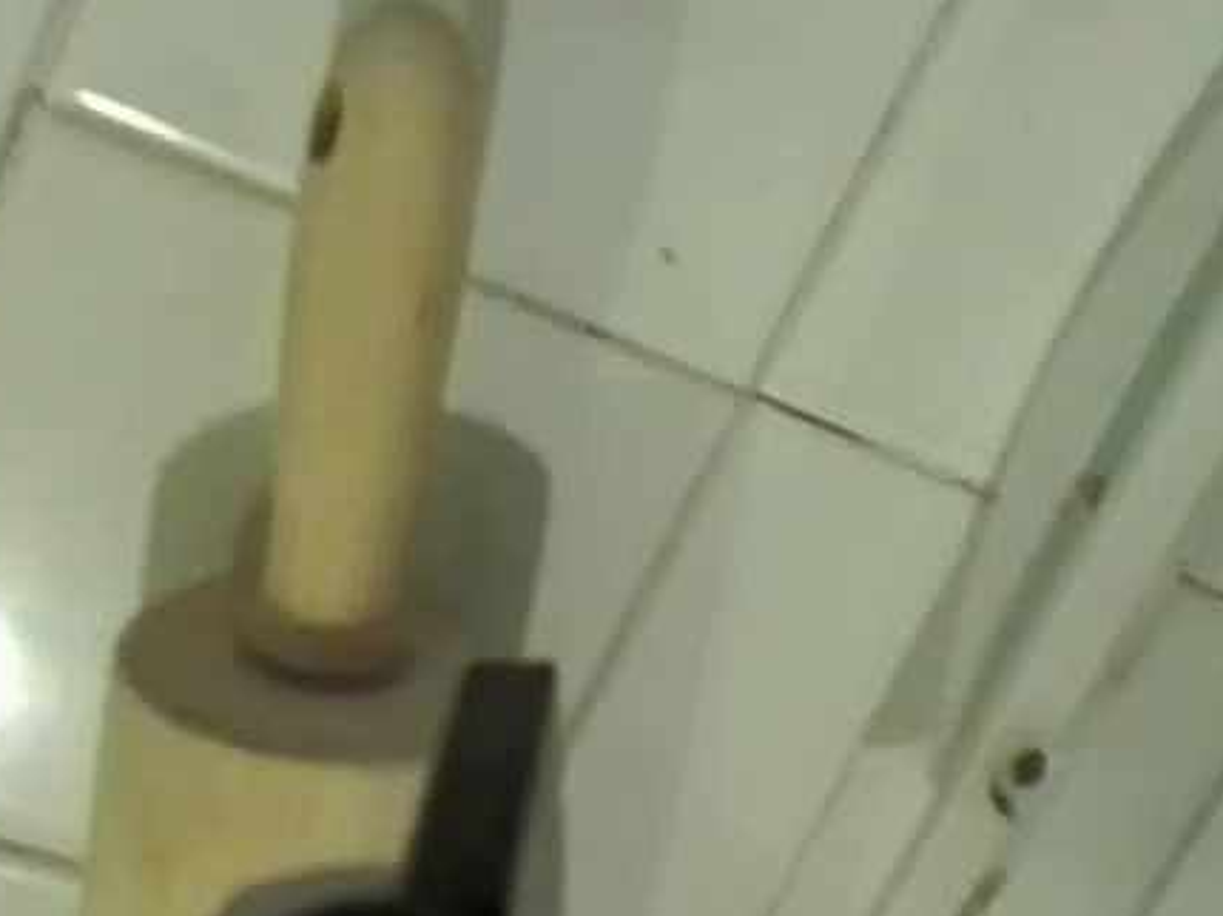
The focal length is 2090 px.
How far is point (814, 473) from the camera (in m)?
0.329
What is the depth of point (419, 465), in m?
0.277
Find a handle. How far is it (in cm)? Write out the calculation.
Pixel: (399, 109)
Edge pixels: (325, 677), (411, 0)
Size in the image = √((411 - 325)² + (677 - 0)²) = 682 px
Actual size ≈ 9.0 cm
Distance = focal length · actual size / size in the image = 2090 · 9.0 / 682 = 27.6 cm
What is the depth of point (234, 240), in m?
0.294
